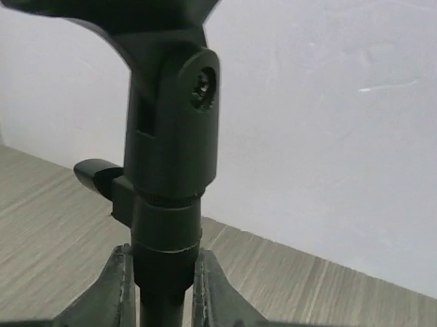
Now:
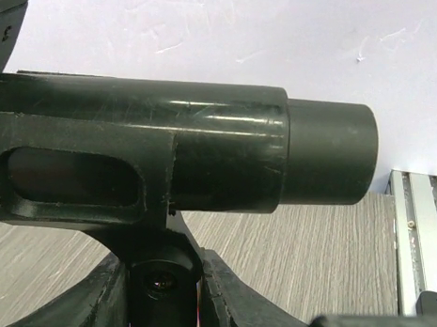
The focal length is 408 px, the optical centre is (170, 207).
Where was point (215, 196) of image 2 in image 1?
moved
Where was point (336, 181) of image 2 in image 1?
moved
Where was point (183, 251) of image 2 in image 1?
moved
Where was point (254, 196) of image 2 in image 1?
moved
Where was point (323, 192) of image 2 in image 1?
moved
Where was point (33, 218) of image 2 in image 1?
moved
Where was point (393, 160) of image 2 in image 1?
out of view
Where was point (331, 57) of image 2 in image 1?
out of view
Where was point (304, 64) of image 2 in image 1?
out of view
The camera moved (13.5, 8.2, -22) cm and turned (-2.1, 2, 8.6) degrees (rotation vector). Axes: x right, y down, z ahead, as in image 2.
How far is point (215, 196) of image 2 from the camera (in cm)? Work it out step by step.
In image 1: it moved, so can't triangulate
Estimated depth ≈ 9.6 cm
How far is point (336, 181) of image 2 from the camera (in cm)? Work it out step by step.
In image 1: it moved, so can't triangulate
Estimated depth ≈ 9.3 cm
